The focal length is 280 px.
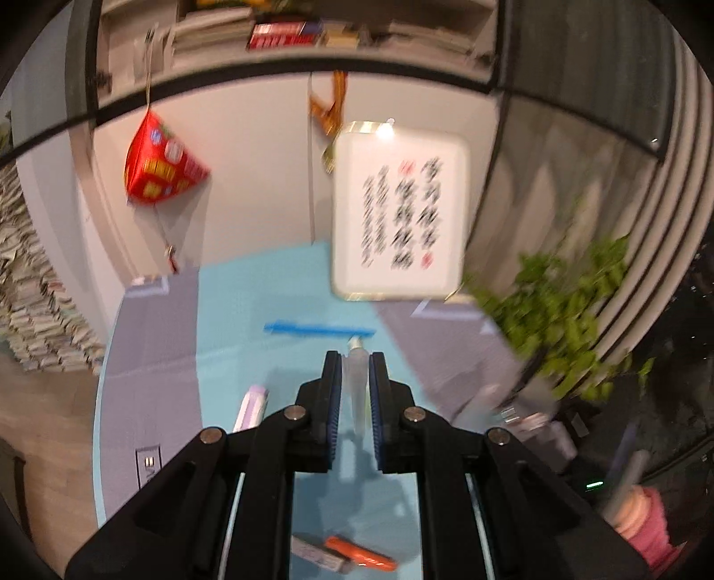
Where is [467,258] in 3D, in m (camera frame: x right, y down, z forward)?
(0.437, -0.130, 1.032)

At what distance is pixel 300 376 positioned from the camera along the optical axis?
30.2 cm

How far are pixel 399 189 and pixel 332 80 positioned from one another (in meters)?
0.342

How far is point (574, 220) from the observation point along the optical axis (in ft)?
1.724

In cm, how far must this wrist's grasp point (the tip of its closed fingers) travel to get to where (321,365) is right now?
19.7

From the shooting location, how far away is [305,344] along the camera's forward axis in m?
0.336

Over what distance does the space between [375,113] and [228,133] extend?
327mm

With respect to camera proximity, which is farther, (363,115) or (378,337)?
(363,115)

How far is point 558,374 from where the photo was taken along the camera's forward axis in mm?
538

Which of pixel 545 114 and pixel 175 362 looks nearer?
pixel 175 362

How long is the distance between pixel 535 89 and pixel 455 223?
52.8 cm

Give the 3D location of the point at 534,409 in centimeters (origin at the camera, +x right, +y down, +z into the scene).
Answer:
(17.1, 11.5, 20.8)

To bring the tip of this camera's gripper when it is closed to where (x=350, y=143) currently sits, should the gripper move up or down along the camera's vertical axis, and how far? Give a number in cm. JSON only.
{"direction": "up", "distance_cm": 23.3}

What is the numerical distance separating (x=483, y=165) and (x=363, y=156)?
57.3cm

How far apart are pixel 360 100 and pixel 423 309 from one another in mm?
473

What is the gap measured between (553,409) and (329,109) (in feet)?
2.101

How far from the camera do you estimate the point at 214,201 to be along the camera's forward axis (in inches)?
21.60

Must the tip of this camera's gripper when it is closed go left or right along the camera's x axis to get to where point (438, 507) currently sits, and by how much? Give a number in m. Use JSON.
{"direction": "right", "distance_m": 0.017}

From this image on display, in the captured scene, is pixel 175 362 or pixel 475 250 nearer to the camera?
pixel 175 362

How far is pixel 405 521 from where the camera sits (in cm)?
18.6

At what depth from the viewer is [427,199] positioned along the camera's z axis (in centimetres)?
35.9

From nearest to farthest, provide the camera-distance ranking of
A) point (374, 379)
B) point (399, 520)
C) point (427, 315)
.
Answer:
1. point (374, 379)
2. point (399, 520)
3. point (427, 315)

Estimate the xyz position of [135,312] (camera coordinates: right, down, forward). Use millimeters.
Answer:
(-370, 34, 343)

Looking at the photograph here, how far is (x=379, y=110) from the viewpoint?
529 mm

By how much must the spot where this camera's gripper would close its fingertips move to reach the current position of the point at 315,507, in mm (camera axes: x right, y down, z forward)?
(-40, 167, 65)

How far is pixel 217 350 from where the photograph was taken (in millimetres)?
316

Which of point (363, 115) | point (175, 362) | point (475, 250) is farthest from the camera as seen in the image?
point (475, 250)
